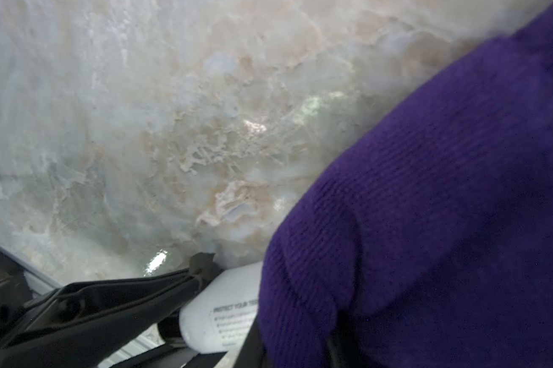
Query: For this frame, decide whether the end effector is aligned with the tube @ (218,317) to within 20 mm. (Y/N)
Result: N
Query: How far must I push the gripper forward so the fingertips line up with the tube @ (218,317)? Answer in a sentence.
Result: Along where the gripper points, the separation between its tips and the tube @ (218,317) is 19 mm.
